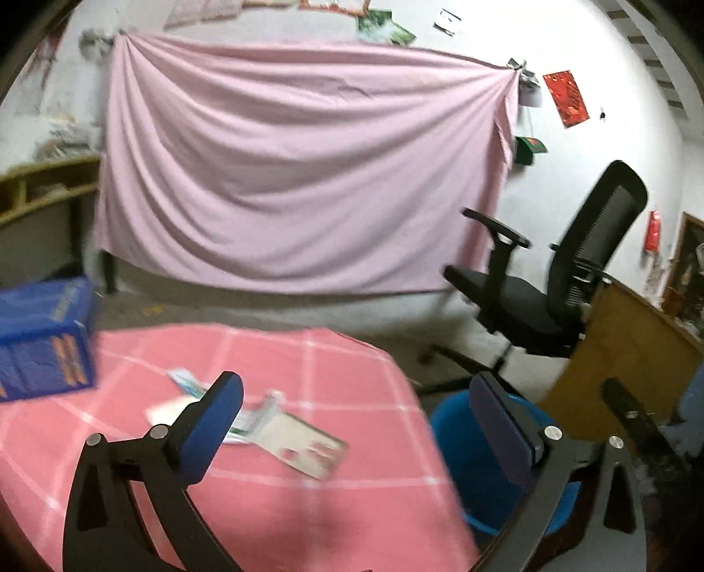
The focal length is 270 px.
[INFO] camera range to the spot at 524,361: 53.6 inches
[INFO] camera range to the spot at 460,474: 17.3 inches
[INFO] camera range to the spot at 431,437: 10.0 inches
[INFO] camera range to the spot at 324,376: 12.0 inches
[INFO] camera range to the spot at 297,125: 31.9 inches
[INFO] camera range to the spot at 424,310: 49.8 inches
